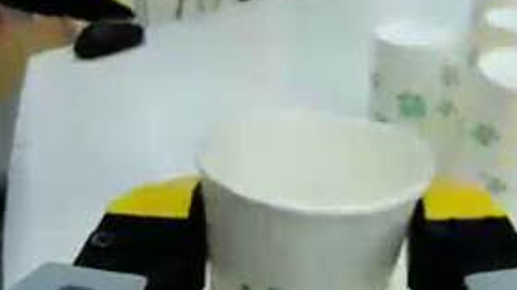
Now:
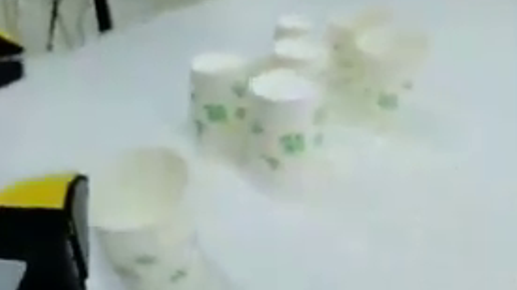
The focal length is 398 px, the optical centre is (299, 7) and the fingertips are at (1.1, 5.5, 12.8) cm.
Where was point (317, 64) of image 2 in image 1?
out of view
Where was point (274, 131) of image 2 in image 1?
[514, 139]
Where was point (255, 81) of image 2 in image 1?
[484, 59]
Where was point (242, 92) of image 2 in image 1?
[453, 77]
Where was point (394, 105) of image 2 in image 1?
out of view
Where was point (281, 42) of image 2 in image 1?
[493, 12]
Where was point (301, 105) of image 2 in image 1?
out of view
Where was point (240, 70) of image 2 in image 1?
[448, 45]
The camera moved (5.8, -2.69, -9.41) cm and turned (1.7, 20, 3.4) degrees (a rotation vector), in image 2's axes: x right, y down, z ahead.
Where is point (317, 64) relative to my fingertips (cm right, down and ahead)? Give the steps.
Match in image 1: out of view, so can't triangulate
Depth by eye ≈ 34.2 cm
Right of the camera = (x - centre x) × depth / focal length = (317 - 299) × 34.2 / 398 = 1.5 cm
Down from the camera = (y - centre y) × depth / focal length = (64 - 7) × 34.2 / 398 = 4.9 cm
Offset = (right, down, depth) - fingertips = (1.5, 4.9, 34.2) - (1.1, 5.5, 12.8) = (0.4, -0.6, 21.4) cm
Between the fingers? no
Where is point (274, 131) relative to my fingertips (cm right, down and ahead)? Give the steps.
Match in image 1: (514, 139)
Lens distortion: too large to triangulate
Depth by eye ≈ 27.1 cm
Right of the camera ≈ -1.8 cm
Down from the camera ≈ 8.8 cm
Offset = (right, down, depth) - fingertips = (-1.8, 8.8, 27.1) - (1.1, 5.5, 12.8) = (-2.9, 3.3, 14.3) cm
Between the fingers? no
